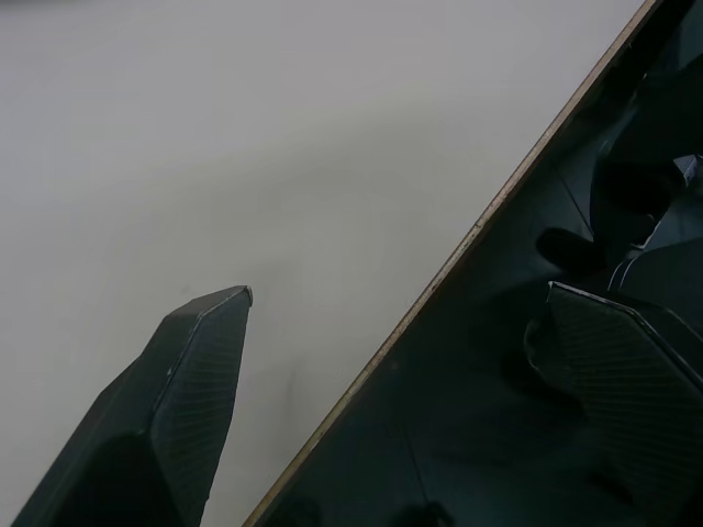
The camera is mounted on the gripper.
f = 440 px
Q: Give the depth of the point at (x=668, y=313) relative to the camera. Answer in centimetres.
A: about 7.1 centimetres
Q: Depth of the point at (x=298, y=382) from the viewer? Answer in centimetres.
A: about 11.3 centimetres
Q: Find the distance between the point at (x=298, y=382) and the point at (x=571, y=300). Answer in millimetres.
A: about 68 millimetres
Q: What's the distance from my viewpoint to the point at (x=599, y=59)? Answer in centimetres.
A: about 15.6 centimetres
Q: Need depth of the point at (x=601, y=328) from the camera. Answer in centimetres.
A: about 8.0 centimetres
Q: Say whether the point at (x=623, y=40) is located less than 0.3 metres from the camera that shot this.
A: yes
